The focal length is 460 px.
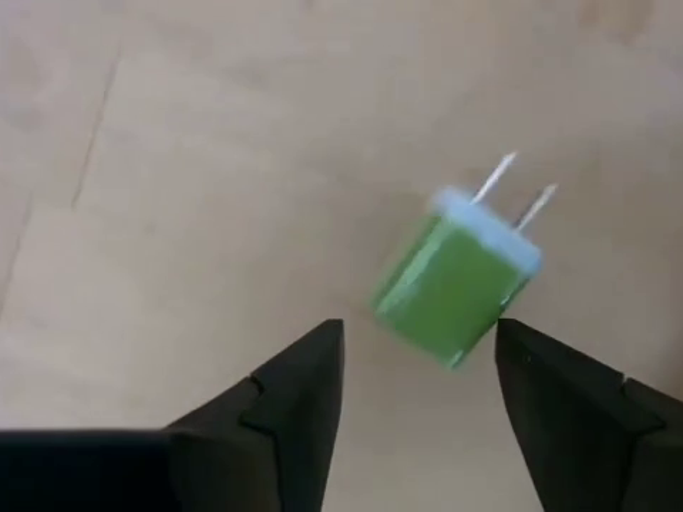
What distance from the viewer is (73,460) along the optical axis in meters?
0.037

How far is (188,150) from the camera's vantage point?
0.129 meters

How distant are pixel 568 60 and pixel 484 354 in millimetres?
87

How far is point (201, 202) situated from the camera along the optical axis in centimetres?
13.1

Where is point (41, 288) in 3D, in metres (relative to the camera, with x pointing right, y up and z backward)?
(-0.084, -0.009, -0.135)

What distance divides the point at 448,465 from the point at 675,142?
0.383 feet

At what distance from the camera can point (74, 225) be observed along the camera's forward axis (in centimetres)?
13.2

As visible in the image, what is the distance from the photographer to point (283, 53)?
124 mm

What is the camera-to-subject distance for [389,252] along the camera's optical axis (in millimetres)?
131

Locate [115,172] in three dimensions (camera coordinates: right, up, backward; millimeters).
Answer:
(-61, 23, -130)

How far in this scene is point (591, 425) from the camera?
0.065 meters

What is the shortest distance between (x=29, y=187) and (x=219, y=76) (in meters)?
0.060

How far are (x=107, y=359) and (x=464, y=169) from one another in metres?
0.116

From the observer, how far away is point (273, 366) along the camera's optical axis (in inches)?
3.14

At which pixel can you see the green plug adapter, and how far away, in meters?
[456, 279], 0.108 meters
